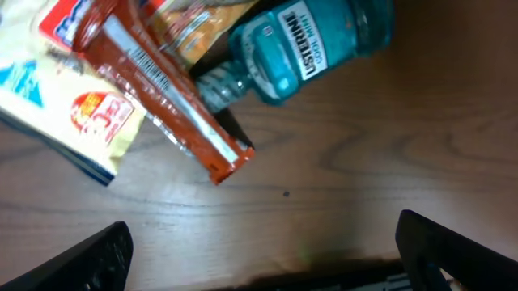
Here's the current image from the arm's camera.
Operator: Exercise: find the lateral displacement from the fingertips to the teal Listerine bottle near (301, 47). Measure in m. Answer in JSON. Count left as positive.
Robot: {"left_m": -0.034}
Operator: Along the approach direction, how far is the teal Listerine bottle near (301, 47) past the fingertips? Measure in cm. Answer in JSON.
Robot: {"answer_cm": 14.6}
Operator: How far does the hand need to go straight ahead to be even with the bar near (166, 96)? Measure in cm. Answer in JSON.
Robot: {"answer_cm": 10.9}
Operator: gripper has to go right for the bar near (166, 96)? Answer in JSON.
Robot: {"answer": false}
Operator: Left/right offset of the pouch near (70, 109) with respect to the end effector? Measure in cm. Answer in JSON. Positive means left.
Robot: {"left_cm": 12.8}
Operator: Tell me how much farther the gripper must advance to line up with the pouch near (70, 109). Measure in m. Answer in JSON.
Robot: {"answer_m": 0.100}
